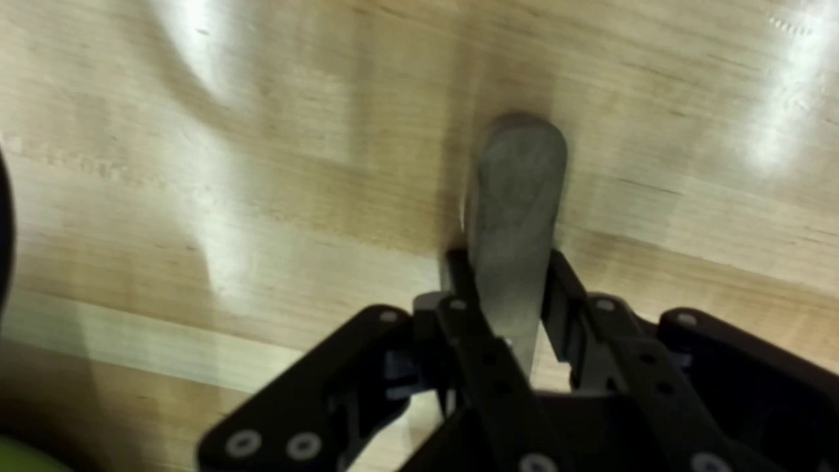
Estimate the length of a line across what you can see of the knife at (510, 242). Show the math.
Physical size ≈ 2.7 cm
Opposite edges: (466, 235), (551, 249)
Size in pixels = √((551 - 466)² + (249 - 235)²) = 86 px
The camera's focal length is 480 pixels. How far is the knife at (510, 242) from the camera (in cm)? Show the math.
Distance from the camera = focal length × physical size / size in pixels = 480 × 2.7 / 86 = 15.1 cm
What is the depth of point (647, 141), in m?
0.156
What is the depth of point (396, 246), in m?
0.170
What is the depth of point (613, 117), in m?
0.152
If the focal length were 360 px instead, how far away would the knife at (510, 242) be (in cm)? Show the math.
Distance from the camera = focal length × physical size / size in pixels = 360 × 2.7 / 86 = 11.3 cm
